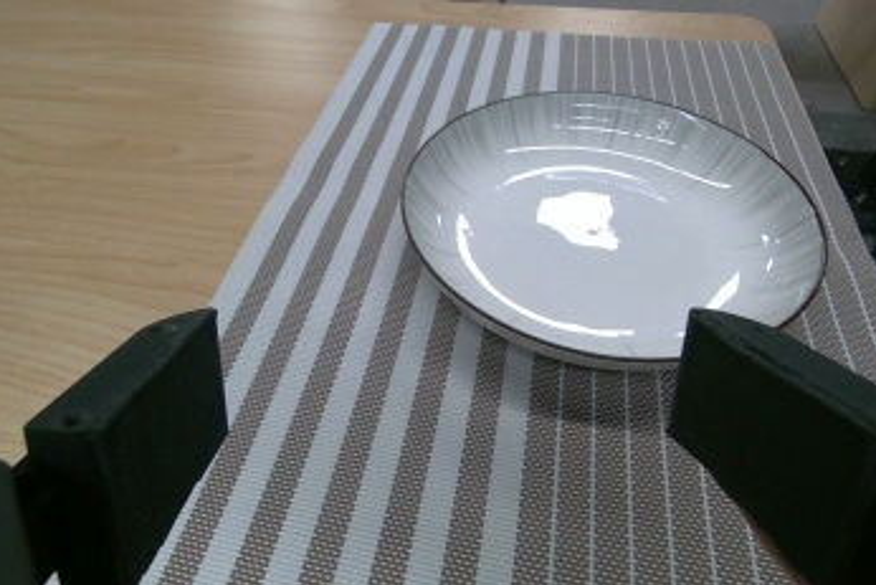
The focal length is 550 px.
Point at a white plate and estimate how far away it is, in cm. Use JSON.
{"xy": [601, 213], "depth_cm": 28.3}
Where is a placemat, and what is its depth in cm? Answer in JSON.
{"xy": [446, 472], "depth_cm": 20.2}
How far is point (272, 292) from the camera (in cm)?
26.3
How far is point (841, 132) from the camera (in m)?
1.444
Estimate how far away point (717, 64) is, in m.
0.385
